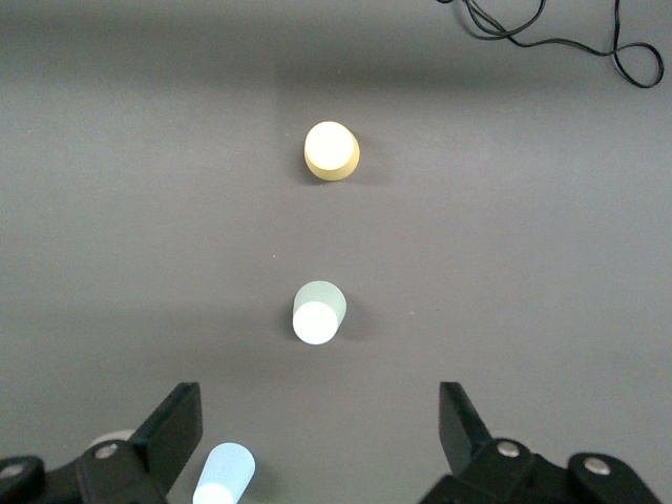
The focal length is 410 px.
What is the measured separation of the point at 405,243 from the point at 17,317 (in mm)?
593

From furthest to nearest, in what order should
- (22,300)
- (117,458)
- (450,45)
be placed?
(22,300) → (450,45) → (117,458)

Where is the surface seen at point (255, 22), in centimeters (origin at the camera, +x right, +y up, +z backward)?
(-11.2, 31.1, -54.2)

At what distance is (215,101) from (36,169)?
0.919 feet

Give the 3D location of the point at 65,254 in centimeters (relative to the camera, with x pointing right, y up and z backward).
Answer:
(-40.3, -0.2, -59.4)

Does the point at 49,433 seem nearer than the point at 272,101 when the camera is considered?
No

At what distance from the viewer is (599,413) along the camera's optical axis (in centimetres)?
60.9

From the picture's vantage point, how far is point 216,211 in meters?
0.580

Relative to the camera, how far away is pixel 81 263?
1.952 feet

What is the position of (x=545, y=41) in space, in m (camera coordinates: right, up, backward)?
(0.275, 0.283, -0.536)

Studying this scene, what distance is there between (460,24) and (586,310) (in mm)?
438

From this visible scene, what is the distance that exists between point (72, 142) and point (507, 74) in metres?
0.611

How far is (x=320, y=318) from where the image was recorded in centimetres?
50.5

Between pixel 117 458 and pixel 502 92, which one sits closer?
pixel 117 458

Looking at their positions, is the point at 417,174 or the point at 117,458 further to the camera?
the point at 417,174

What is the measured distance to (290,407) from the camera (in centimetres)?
62.0

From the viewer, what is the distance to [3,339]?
61.4 cm

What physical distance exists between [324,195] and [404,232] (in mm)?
124

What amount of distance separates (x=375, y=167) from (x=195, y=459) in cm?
52.8

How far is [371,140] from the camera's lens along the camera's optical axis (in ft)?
1.839

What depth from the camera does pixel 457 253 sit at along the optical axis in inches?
22.83

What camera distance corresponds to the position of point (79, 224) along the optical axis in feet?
1.926

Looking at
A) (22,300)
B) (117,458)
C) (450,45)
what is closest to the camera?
(117,458)
